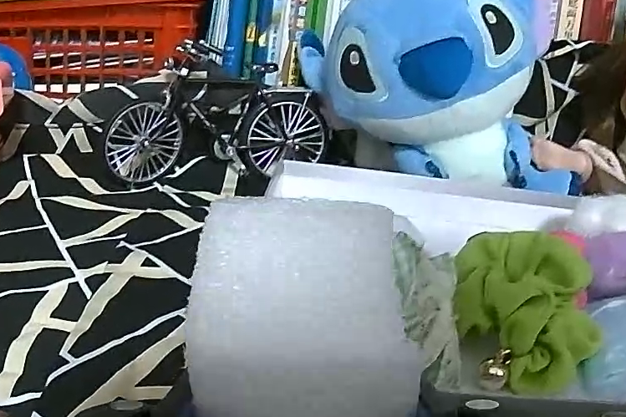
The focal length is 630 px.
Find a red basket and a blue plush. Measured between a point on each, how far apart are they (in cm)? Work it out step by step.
Red basket: pixel (78, 35), depth ≈ 45.7 cm
Blue plush: pixel (438, 77), depth ≈ 37.6 cm
Difference in the image plane ≈ 27.0 cm
Depth difference = 45.7 − 37.6 = 8.1 cm
Total distance = √(difference in the image plane² + depth difference²) = √(27.0² + 8.1²) = 28.2 cm
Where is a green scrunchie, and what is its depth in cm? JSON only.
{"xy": [530, 311], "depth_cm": 26.5}
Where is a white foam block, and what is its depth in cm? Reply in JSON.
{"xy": [300, 344], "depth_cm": 11.8}
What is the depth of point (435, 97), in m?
0.39
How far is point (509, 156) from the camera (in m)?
0.42
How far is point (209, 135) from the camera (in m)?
0.47
